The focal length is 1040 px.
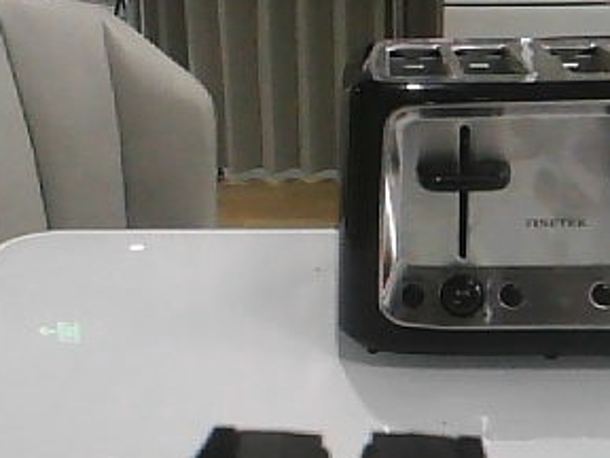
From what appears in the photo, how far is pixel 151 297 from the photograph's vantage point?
773 mm

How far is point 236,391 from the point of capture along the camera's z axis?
0.61 meters

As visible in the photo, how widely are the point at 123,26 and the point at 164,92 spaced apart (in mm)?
138

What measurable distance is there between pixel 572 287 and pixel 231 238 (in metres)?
0.37

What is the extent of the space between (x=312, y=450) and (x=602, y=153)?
52.5 cm

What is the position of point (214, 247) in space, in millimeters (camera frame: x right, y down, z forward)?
(-76, 15, 887)

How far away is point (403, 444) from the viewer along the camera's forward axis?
0.11m

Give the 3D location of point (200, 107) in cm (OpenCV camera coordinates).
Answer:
(-16.2, -18.8, 162.8)

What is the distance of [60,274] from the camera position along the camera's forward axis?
0.83 m

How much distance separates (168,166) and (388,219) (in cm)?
103.9

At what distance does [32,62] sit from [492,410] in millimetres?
1175

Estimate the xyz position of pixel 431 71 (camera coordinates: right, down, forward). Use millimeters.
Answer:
(88, -109, 722)

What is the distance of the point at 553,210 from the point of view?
2.014 ft

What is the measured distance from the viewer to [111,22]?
1663 mm

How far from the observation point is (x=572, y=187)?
0.61 metres

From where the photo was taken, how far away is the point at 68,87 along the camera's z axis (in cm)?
158.8

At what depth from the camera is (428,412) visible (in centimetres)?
58.0

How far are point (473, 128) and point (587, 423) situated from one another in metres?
0.18
